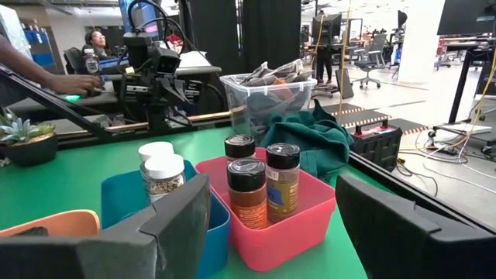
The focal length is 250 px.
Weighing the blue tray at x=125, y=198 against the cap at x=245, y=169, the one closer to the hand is the cap.
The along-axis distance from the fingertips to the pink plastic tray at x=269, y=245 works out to 114 mm.
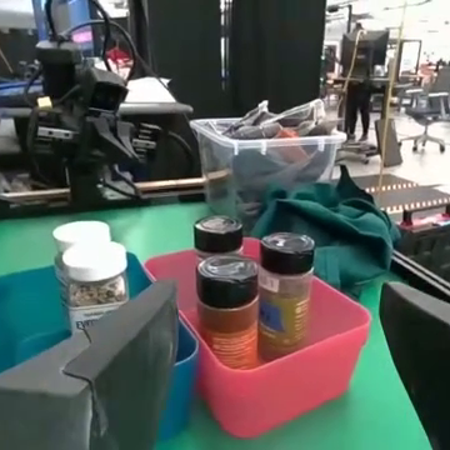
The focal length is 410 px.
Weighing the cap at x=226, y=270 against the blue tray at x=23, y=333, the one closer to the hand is the cap.
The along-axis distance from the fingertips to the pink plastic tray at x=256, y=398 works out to 115 mm.
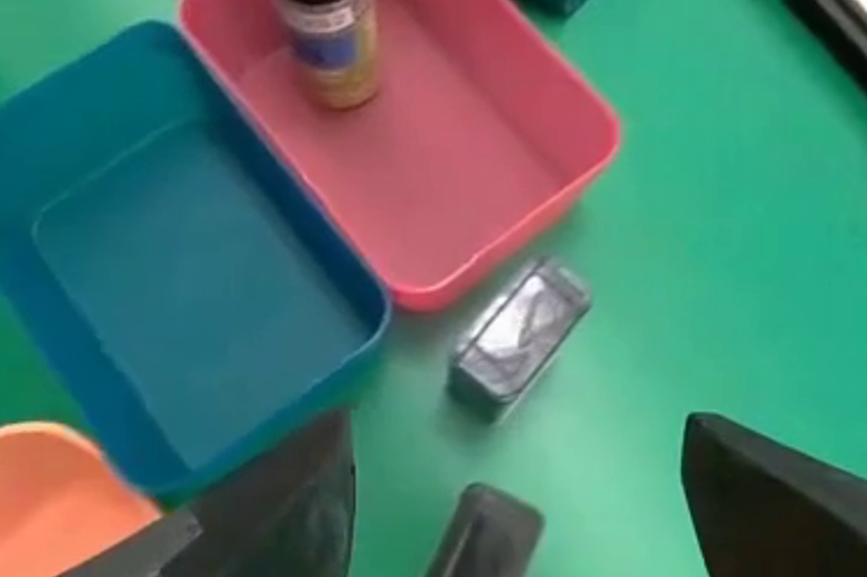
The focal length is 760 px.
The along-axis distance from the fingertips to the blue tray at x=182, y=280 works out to 260 mm.
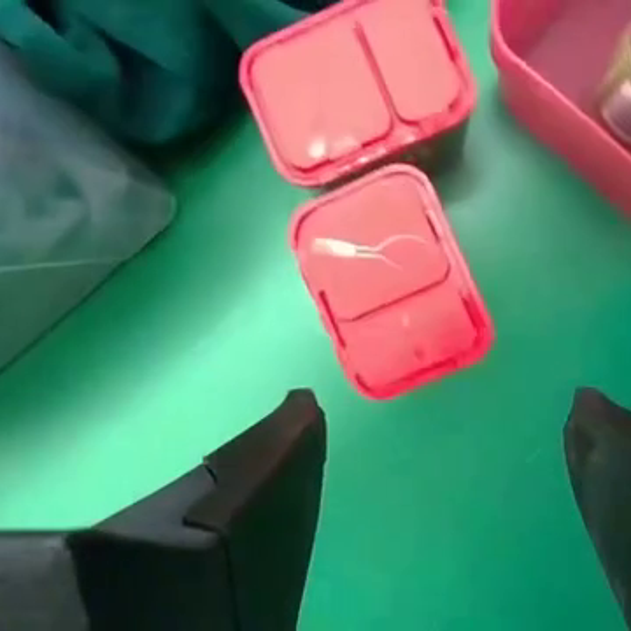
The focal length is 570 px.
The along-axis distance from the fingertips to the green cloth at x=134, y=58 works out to 125 mm.
